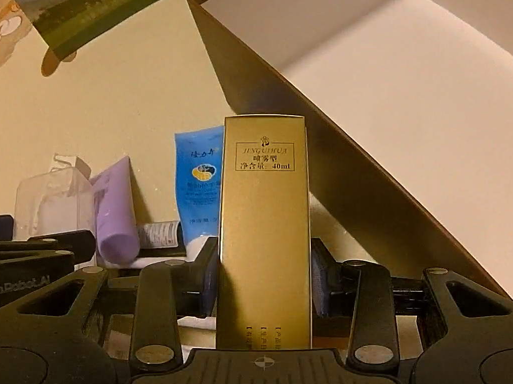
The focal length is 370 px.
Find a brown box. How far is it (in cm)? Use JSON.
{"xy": [265, 284], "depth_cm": 12.0}
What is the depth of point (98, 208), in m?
0.25
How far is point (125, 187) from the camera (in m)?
0.27
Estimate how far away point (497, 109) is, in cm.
27.4
